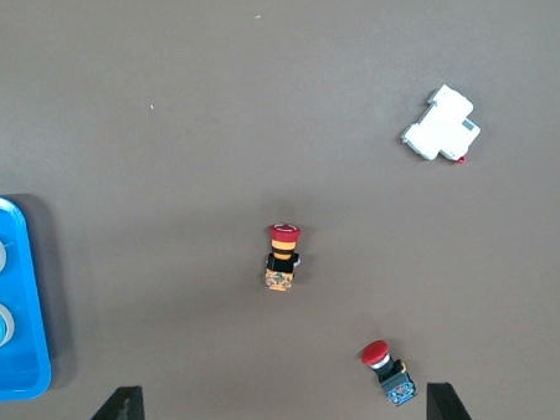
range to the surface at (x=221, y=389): 64.1 centimeters
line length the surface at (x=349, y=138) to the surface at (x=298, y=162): 6.8 centimeters
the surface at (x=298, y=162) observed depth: 58.9 centimeters
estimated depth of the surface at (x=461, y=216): 57.6 centimeters
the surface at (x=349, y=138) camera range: 57.9 centimeters
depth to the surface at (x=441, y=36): 55.0 centimeters
